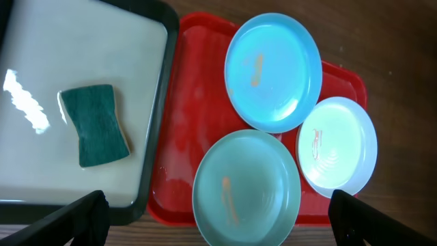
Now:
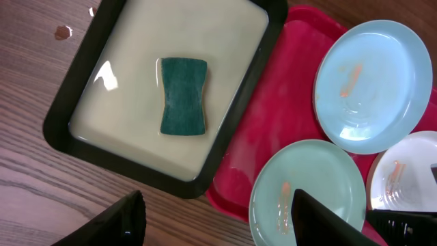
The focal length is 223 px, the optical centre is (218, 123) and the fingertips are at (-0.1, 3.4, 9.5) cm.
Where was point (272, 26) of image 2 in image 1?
[170, 37]
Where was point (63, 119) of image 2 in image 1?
out of view
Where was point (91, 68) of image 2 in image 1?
out of view
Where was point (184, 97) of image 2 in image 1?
[97, 125]
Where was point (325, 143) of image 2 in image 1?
[250, 131]
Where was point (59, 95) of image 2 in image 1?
out of view
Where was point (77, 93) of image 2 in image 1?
out of view
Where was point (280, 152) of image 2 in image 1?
[209, 151]
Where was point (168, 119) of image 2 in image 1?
[86, 151]
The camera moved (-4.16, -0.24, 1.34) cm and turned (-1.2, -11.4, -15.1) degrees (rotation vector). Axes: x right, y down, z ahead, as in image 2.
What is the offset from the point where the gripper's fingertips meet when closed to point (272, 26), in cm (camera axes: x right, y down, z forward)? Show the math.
Same point in image 1: (170, 37)
Lens distortion: small
Corrected for the turn = (170, 37) rotated by (1.2, 11.4, 15.1) degrees = (239, 29)
Parallax in x = 239 - 272 = -33 px
Pixels from centre = 239 - 218 = 21 px
Depth = (focal length * move right - pixels from centre * move ahead) / parallax = (223 * (-4.16) - 21 * 1.34) / (-33) = (-927.68 - 28.14) / (-33) = -955.82 / (-33) = 29.0 cm
Right of the camera = (x - centre x) * depth / focal length = (272 - 218) * 29.0 / 223 = 7.0 cm
Down from the camera = (y - centre y) * depth / focal length = (26 - 123) * 29.0 / 223 = -12.6 cm
Offset = (right, down, depth) - fingertips = (7.0, -12.6, 29.0) - (-0.1, 3.4, 9.5) = (7.1, -16.0, 19.5) cm
Between the fingers? no
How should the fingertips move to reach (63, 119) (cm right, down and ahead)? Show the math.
Same point in image 1: out of view, so can't triangulate
Depth ≈ 24.4 cm
Right of the camera ≈ -17.3 cm
Down from the camera ≈ -0.4 cm
Offset = (right, down, depth) - fingertips = (-17.3, -0.4, 24.4) - (-0.1, 3.4, 9.5) = (-17.2, -3.8, 14.9) cm
Between the fingers? no
